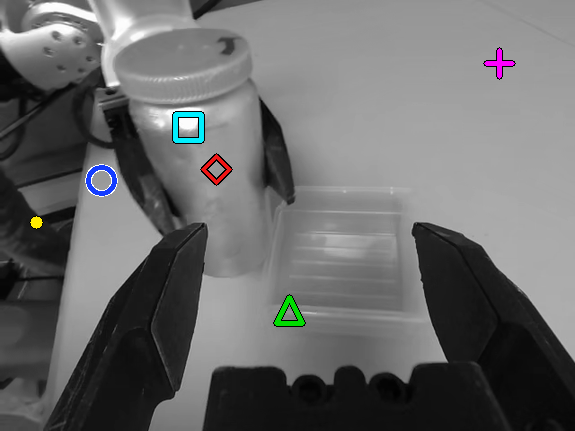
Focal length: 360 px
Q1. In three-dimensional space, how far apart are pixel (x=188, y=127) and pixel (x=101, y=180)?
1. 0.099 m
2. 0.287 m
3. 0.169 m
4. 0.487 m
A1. 2.

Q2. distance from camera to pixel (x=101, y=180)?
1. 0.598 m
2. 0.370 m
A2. 2.

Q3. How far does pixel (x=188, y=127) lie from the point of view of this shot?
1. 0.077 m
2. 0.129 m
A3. 2.

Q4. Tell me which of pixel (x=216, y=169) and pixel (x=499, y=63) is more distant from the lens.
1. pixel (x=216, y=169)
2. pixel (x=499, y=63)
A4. 2.

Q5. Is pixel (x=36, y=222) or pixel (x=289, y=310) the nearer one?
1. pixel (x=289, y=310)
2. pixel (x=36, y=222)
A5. 1.

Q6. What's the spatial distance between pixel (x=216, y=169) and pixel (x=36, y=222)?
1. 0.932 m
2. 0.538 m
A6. 1.

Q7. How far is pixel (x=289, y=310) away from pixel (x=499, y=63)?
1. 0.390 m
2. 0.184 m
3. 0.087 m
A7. 1.

